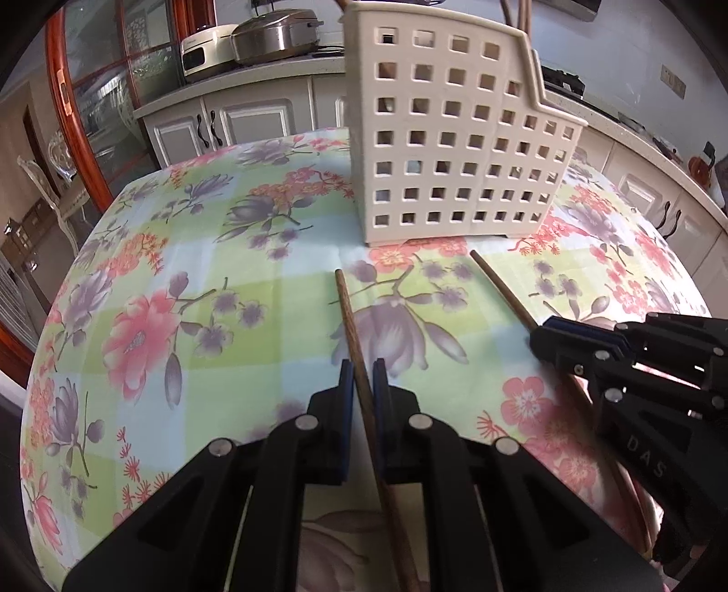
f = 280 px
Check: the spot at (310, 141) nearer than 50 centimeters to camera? Yep
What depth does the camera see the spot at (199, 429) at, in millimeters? 113 millimeters
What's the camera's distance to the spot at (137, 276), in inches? 7 inches
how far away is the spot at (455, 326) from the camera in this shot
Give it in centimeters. 15 centimeters
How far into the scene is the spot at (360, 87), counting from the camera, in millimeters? 102 millimeters
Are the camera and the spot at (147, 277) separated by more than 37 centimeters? Nope
